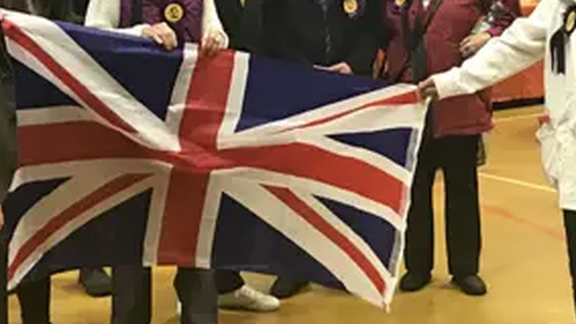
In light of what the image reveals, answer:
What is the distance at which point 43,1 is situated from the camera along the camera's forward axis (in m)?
4.03

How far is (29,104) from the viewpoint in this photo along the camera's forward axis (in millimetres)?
3914

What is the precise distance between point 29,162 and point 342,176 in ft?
3.30

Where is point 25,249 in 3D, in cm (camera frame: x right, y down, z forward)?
(-80, 27, 401)

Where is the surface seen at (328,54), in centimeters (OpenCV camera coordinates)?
(16, -41, 498)

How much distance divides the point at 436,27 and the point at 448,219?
30.9 inches

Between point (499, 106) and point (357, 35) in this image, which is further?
point (499, 106)

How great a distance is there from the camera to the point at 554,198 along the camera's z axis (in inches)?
272

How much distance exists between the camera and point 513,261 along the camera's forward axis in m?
5.70

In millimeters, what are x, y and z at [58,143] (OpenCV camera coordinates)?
(-700, -56, 3992)

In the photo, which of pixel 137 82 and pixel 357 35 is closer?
pixel 137 82

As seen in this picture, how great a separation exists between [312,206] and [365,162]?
23 centimetres

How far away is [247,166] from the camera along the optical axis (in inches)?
167

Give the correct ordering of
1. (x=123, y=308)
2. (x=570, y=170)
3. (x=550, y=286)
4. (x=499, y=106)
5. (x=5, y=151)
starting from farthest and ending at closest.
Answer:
(x=499, y=106), (x=550, y=286), (x=123, y=308), (x=570, y=170), (x=5, y=151)

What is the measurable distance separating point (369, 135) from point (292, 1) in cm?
87

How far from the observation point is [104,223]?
4173 millimetres

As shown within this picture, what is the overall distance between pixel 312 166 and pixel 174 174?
0.45 metres

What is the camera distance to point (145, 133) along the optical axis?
13.4ft

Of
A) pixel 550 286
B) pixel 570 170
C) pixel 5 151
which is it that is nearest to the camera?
pixel 5 151

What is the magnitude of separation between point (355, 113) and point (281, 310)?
1132mm

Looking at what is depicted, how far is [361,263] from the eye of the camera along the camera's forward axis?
4263mm

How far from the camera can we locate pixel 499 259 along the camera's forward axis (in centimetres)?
574

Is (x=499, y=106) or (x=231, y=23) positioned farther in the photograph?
(x=499, y=106)
